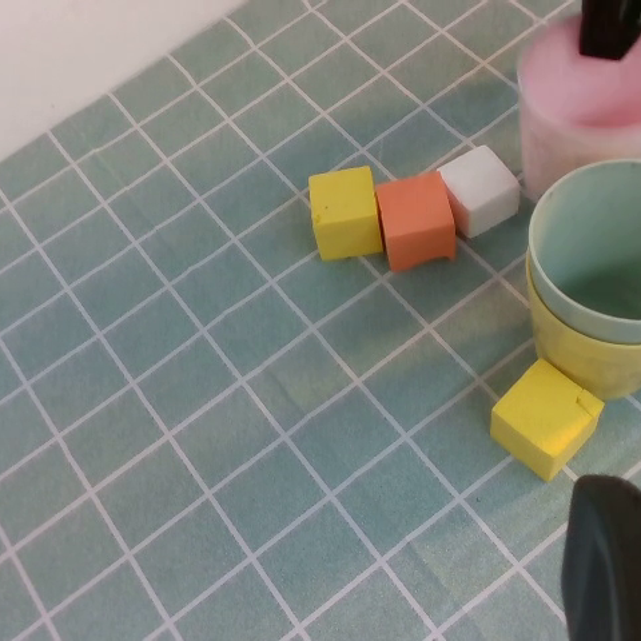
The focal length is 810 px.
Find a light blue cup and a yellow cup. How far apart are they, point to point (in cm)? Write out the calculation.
Light blue cup: pixel (634, 241), depth ≈ 37.7 cm
Yellow cup: pixel (610, 370), depth ≈ 35.3 cm
Offset in the image plane ≈ 6.2 cm
Depth offset = 37.7 − 35.3 = 2.4 cm
Total distance = √(offset in the image plane² + depth offset²) = √(6.2² + 2.4²) = 6.6 cm
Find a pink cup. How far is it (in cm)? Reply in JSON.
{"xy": [590, 110], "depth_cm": 42.3}
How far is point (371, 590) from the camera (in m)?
0.383
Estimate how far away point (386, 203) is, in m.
0.446
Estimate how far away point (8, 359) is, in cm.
48.5
